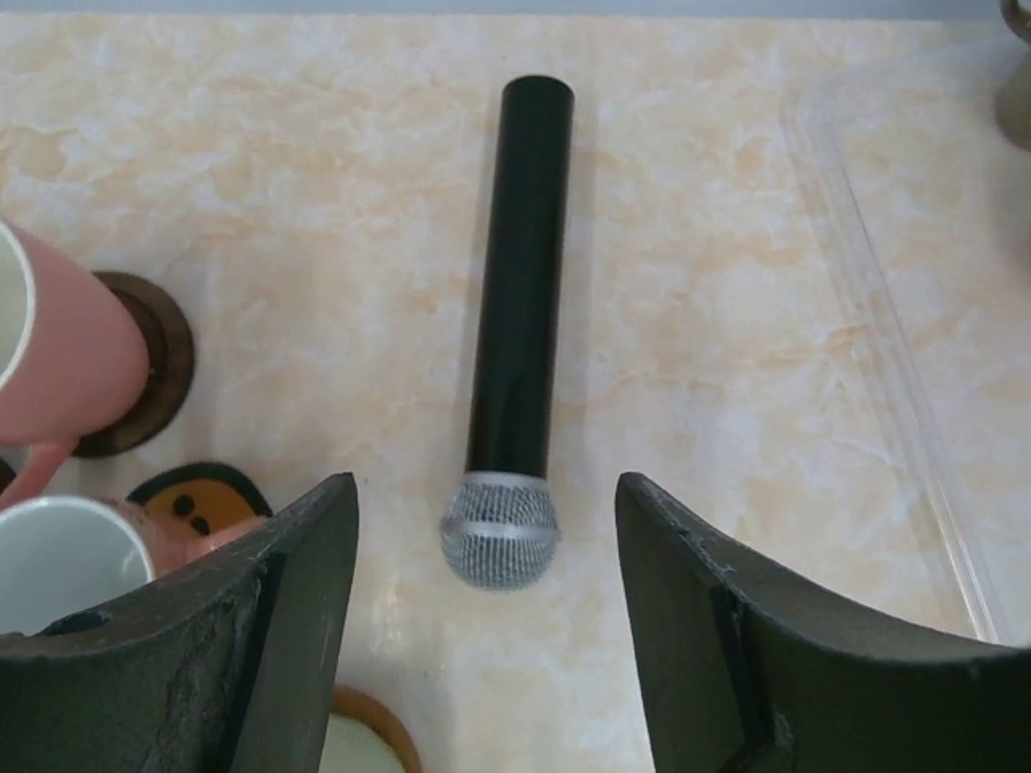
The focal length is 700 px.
- How wide is the black cylinder where the fingers would close on it (inches)? Leave out the unit.
= 1.3
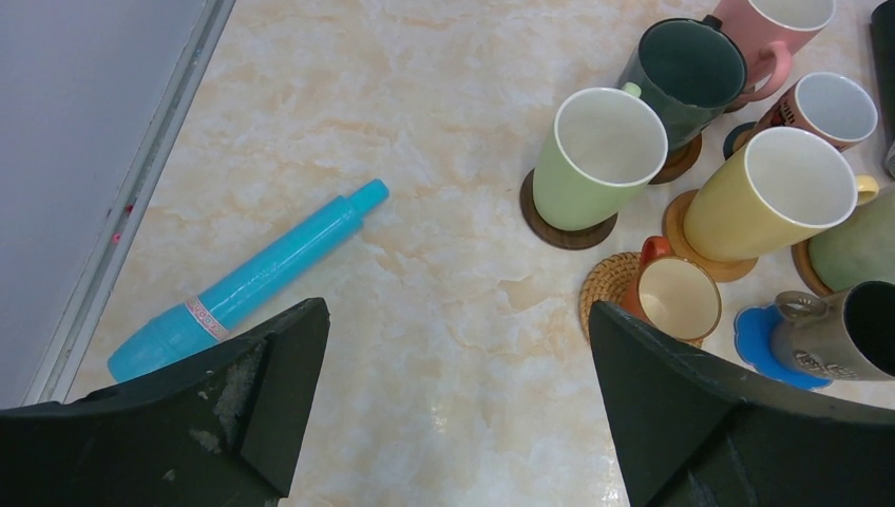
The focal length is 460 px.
- How wide is the pale green cup located at 604,150 where the fingers would close on it (inches)? Leave out the unit.
= 3.1
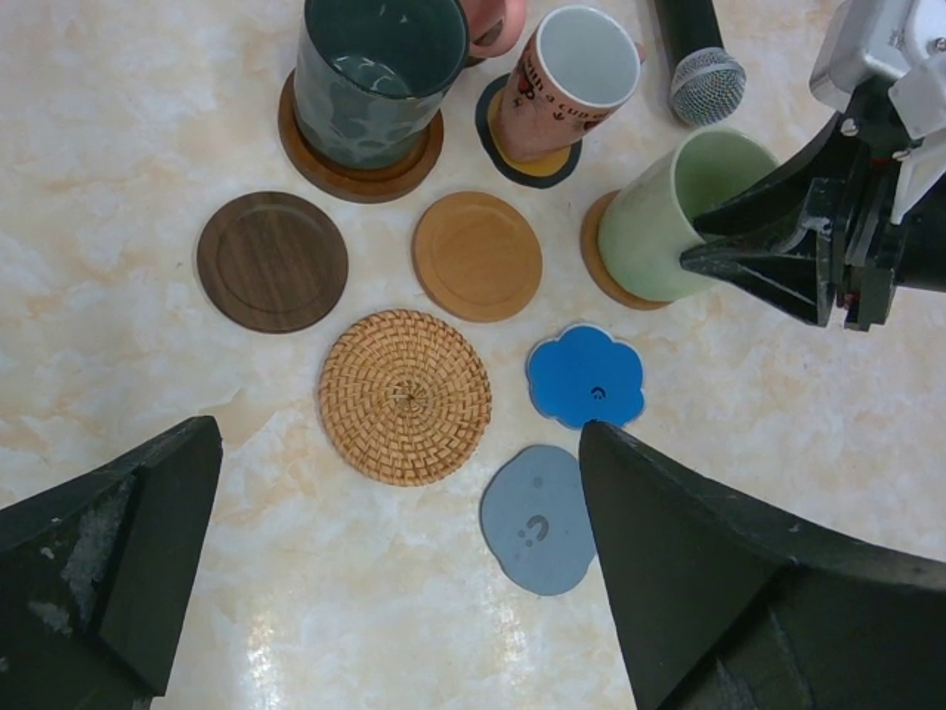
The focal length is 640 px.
- How wide is the brown coaster located at 404,380 where the fingers would close on it (inches)? Leave out the unit.
= 4.2
